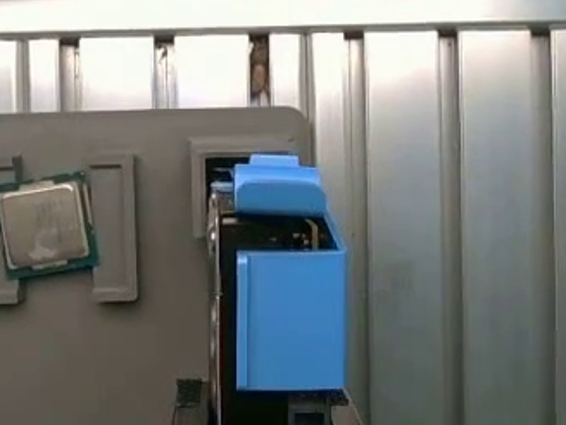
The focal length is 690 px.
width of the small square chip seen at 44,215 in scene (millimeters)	34
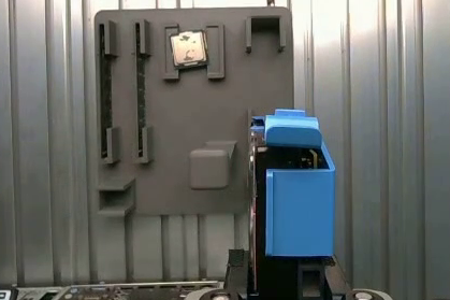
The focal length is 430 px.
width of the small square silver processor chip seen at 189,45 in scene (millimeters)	35
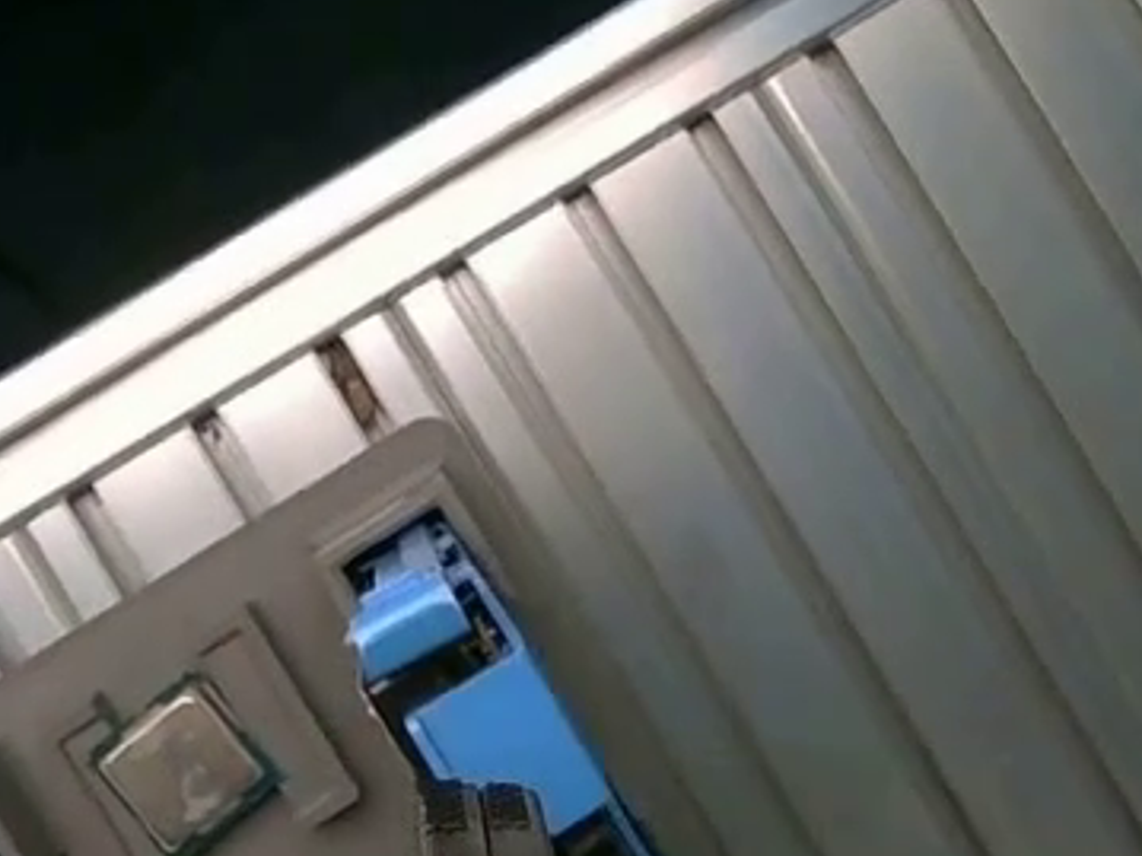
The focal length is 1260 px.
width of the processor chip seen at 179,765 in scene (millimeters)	35
